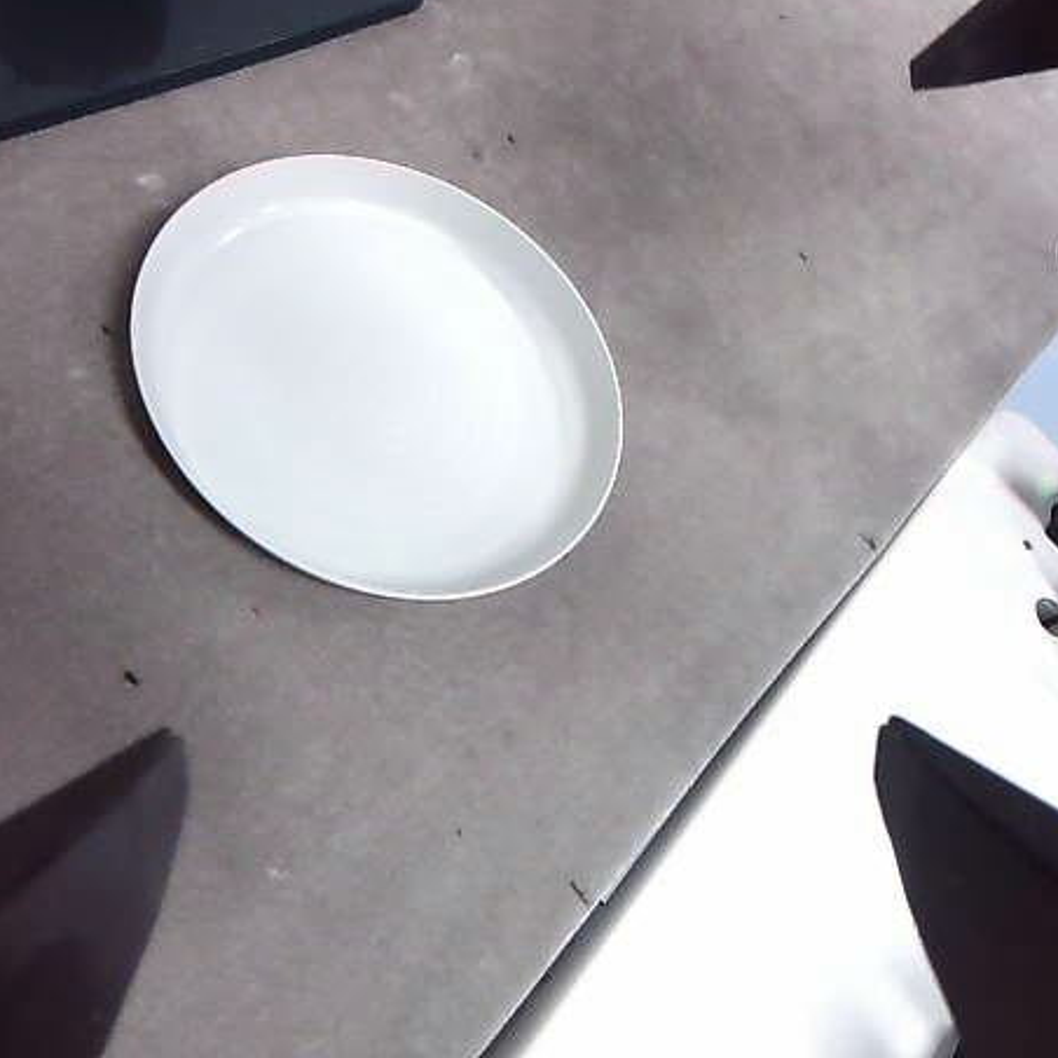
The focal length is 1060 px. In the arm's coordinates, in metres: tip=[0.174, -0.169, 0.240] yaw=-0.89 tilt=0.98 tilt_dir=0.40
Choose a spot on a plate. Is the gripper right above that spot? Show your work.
Plate: at (380, 380)
Going straight down, the gripper lands at: (241, 1002)
Offset right in the image: about 0.019 m
Offset up in the image: about 0.214 m
Image right, in the arm's axes = (cos(yaw), sin(yaw)) = (cos(-0.89), sin(-0.89)) = (0.629, -0.777)
Image up, in the arm's axes = (-sin(yaw), cos(yaw)) = (0.777, 0.629)
Move = offset right * image right + offset up * image up = 0.019 * (0.629, -0.777) + 0.214 * (0.777, 0.629) = (0.178, 0.120) m
Target = tip + move = (0.174, -0.169) + (0.178, 0.120) = (0.352, -0.049) m
Length of the move = sqrt(0.178^2 + 0.120^2) = 0.215 m
Lined up (within 0.02 m)? 0.215 >= 0.02, so no
